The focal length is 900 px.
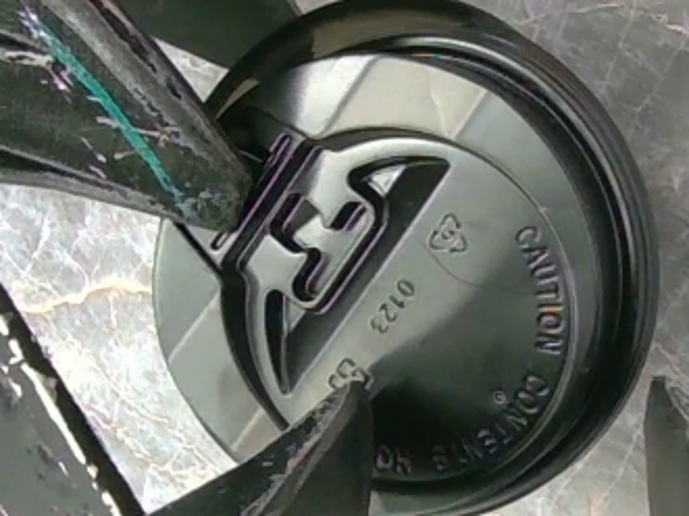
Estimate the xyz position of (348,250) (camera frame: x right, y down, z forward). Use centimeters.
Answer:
(0.1, -0.1, 15.4)

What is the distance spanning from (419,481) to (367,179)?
0.168 feet

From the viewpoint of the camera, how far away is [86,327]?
322mm

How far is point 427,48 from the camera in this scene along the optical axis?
0.493 feet

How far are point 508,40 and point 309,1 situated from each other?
0.509 ft

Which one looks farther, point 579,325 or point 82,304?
point 82,304

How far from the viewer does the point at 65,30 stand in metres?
0.133

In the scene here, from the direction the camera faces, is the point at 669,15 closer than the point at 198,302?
No

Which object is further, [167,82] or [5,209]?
[5,209]

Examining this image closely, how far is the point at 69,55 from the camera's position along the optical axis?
13.6 centimetres

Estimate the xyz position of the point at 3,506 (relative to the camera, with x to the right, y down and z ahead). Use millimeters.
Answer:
(-114, 86, 330)

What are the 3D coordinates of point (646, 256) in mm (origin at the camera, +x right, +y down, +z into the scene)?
(49, 0, 140)

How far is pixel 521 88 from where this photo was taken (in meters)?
0.142

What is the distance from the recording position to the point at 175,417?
11.76 inches

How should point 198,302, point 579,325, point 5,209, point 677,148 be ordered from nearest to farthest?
point 579,325 → point 198,302 → point 677,148 → point 5,209

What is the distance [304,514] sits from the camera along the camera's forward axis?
101 mm

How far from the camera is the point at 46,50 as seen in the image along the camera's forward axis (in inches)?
5.35

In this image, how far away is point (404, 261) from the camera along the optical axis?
15.0 centimetres

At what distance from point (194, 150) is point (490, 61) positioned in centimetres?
4.9

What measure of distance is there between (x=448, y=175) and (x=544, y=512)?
0.127 metres

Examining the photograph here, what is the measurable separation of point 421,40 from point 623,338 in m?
0.059

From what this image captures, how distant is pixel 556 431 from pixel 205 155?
7.1 cm

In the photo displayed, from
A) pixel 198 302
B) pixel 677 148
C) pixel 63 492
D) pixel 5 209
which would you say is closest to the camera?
pixel 198 302
